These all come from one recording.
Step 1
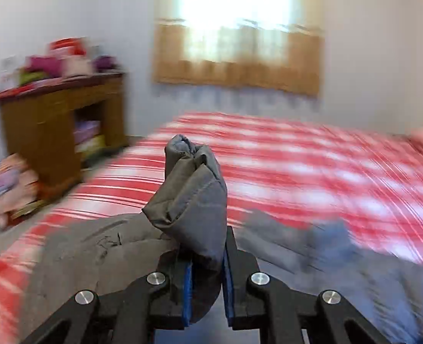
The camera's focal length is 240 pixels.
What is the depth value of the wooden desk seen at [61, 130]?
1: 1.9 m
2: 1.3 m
2: 1.3 m
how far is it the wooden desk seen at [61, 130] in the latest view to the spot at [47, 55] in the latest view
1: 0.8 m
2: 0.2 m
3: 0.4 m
1: 0.8 m
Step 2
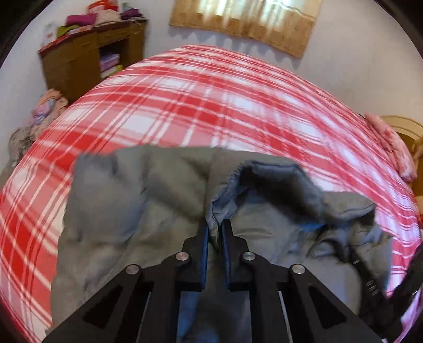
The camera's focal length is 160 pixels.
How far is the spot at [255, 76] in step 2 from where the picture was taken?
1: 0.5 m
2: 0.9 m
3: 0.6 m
1: 0.5 m
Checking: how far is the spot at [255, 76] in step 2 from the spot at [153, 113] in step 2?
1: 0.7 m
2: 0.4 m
2: 0.4 m
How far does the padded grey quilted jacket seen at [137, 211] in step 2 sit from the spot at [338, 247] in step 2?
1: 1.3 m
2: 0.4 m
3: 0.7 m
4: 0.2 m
4: 0.2 m
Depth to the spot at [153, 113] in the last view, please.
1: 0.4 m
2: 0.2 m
2: 0.2 m
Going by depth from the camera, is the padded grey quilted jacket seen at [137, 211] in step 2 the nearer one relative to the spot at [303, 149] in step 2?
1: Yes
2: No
1: Yes
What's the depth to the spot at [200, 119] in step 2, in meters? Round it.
0.2 m
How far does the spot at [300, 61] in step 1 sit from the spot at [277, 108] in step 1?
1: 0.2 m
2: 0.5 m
2: 0.5 m
